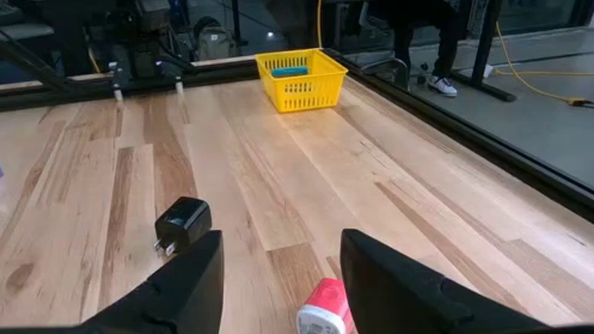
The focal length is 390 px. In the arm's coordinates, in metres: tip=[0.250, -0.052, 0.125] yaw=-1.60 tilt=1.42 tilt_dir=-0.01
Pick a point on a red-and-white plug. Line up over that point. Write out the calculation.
Red-and-white plug: at (323, 320)
Where the gripper would land: below the picture
Offset right in the picture ≈ 0.023 m
Offset up in the picture ≈ 0.068 m
Picture right, in the arm's axes = (cos(yaw), sin(yaw)) = (cos(-1.60), sin(-1.60)) = (-0.029, -1.000)
Picture up, in the arm's axes = (-sin(yaw), cos(yaw)) = (1.000, -0.029)
Move = offset right * picture right + offset up * picture up = 0.023 * (-0.029, -1.000) + 0.068 * (1.000, -0.029) = (0.067, -0.025) m
Target = tip + move = (0.250, -0.052) + (0.067, -0.025) = (0.317, -0.077) m
Length of the move = sqrt(0.067^2 + (-0.025)^2) = 0.072 m
Lined up to begin with (within 0.02 m)? 0.072 >= 0.02, so no
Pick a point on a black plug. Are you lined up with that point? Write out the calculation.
Black plug: at (182, 224)
Where the gripper would land: below the picture
Offset right in the picture ≈ -0.074 m
Offset up in the picture ≈ 0.166 m
Picture right, in the arm's axes = (cos(yaw), sin(yaw)) = (cos(-1.60), sin(-1.60)) = (-0.029, -1.000)
Picture up, in the arm's axes = (-sin(yaw), cos(yaw)) = (1.000, -0.029)
Move = offset right * picture right + offset up * picture up = -0.074 * (-0.029, -1.000) + 0.166 * (1.000, -0.029) = (0.168, 0.069) m
Target = tip + move = (0.250, -0.052) + (0.168, 0.069) = (0.418, 0.017) m
Length of the move = sqrt(0.168^2 + 0.069^2) = 0.182 m
Lined up (within 0.02 m)? 0.182 >= 0.02, so no
